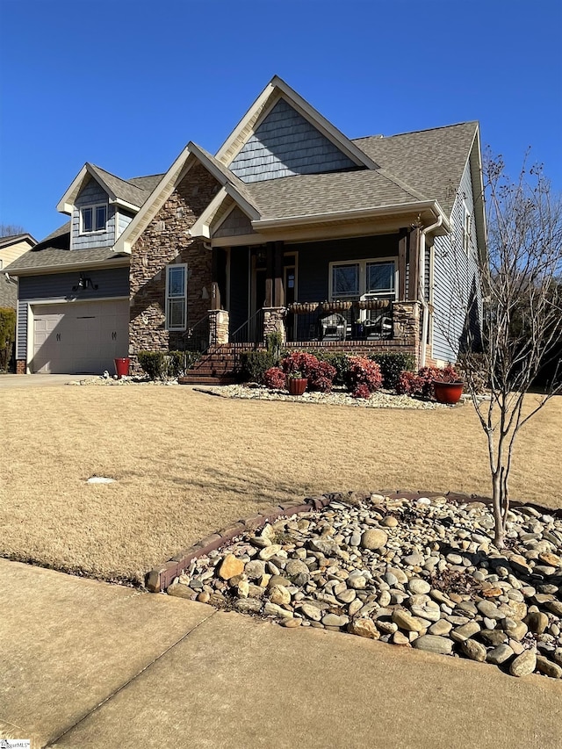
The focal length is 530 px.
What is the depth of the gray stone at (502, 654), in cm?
250.6
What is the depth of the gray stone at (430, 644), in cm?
261.1
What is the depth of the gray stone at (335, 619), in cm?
282.0
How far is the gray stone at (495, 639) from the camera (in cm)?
265.0
